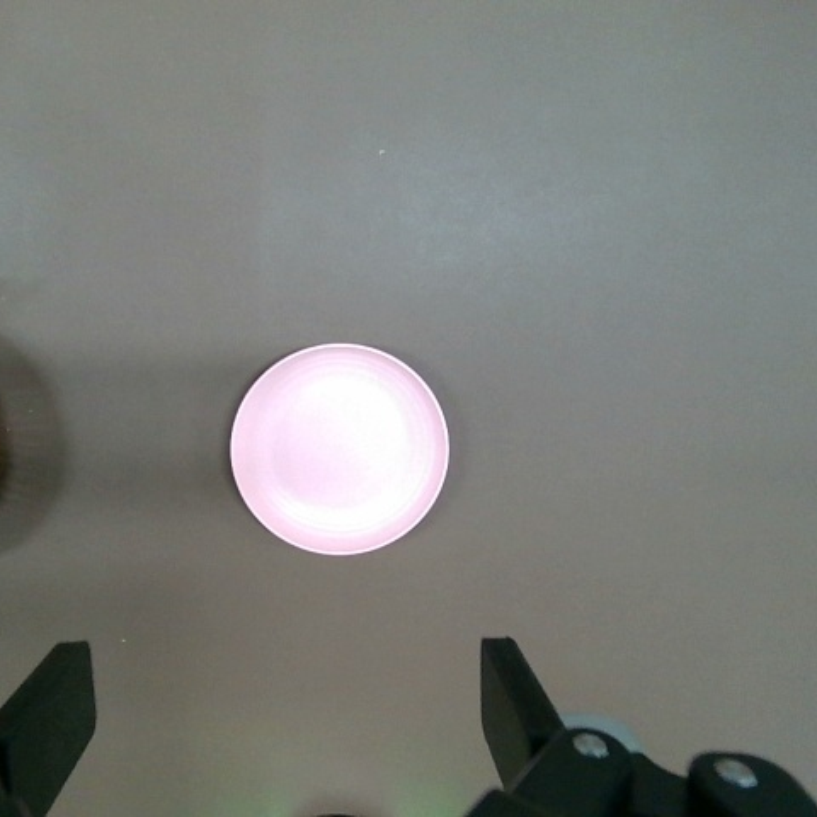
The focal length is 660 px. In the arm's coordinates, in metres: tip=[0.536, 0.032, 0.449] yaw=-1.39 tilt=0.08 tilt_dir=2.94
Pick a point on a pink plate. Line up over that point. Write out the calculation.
Pink plate: pixel (339, 433)
Going straight down, the gripper lands at: (327, 388)
Gap right in the picture: about 0.011 m
Gap up in the picture: about -0.042 m
Picture right, in the arm's axes = (cos(yaw), sin(yaw)) = (cos(-1.39), sin(-1.39)) = (0.180, -0.984)
Picture up, in the arm's axes = (-sin(yaw), cos(yaw)) = (0.984, 0.180)
Move = gap right * picture right + gap up * picture up = 0.011 * (0.180, -0.984) + (-0.042) * (0.984, 0.180) = (-0.039, -0.018) m
New position = tip + move = (0.536, 0.032) + (-0.039, -0.018) = (0.497, 0.014) m
Length of the move = sqrt((-0.039)^2 + (-0.018)^2) = 0.043 m
Lined up before moving (within 0.02 m)? 0.043 >= 0.02, so no
